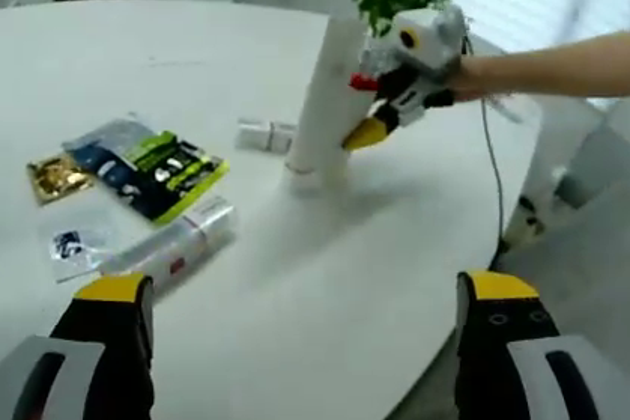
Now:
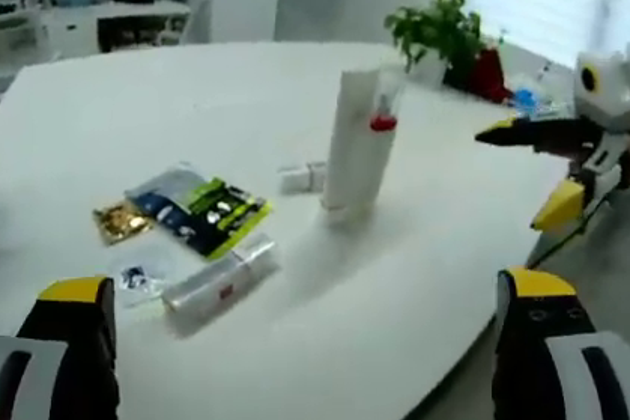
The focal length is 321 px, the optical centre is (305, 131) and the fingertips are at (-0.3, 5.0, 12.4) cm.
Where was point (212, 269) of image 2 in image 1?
[160, 237]
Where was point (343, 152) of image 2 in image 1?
[317, 110]
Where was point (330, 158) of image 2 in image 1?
[301, 116]
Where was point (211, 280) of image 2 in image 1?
[159, 250]
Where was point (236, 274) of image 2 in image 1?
[190, 244]
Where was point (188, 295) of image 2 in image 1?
[131, 268]
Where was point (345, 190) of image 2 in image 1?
[316, 152]
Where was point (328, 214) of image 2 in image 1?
[295, 178]
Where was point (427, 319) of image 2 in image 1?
[409, 301]
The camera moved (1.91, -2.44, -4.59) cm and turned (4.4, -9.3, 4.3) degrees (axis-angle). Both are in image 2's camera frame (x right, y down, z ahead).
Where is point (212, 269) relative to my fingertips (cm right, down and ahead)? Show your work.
Same point in image 1: (160, 237)
Lens distortion: too large to triangulate
Estimated depth: about 26.0 cm
Right of the camera: about -8.3 cm
Down from the camera: about 12.4 cm
Offset = (right, down, depth) - fingertips = (-8.3, 12.4, 26.0) - (-0.3, 5.0, 12.4) = (-8.0, 7.4, 13.6) cm
If I closed now, would that point be between the fingertips? no
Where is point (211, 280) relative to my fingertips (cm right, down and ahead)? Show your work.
Same point in image 1: (159, 250)
Lens distortion: too large to triangulate
Estimated depth: about 24.9 cm
Right of the camera: about -8.2 cm
Down from the camera: about 13.0 cm
Offset = (right, down, depth) - fingertips = (-8.2, 13.0, 24.9) - (-0.3, 5.0, 12.4) = (-7.9, 8.0, 12.5) cm
If I closed now, would that point be between the fingertips? no
